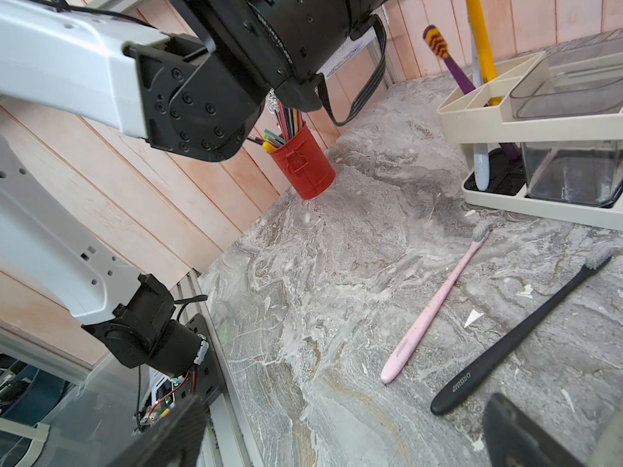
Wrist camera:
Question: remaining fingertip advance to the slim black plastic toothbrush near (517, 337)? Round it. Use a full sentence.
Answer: Measured along the approach axis, the fingertips are short of the slim black plastic toothbrush near (517, 337) by 4 inches.

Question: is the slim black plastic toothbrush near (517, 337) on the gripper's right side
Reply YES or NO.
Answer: YES

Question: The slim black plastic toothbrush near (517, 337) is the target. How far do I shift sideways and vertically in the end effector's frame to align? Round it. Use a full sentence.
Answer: The alignment correction needed for the slim black plastic toothbrush near (517, 337) in the end effector's frame is 5 inches right and 3 inches down.

